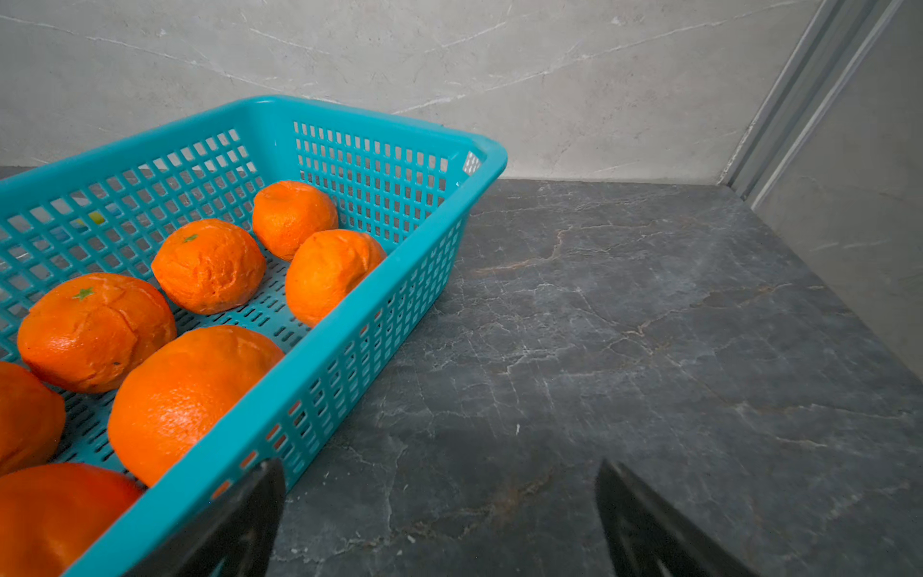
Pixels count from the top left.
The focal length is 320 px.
To grasp the orange seen at (193,379), the jaws have to slide left.
The planar move that aligns the end effector with the teal basket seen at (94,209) is 23.5 cm left and 3.6 cm up.
Measured along the approach axis, the fingertips are short of the teal basket by 14.9 cm.
The axial distance from the jaws to the orange seen at (193,379) is 5.1 cm.
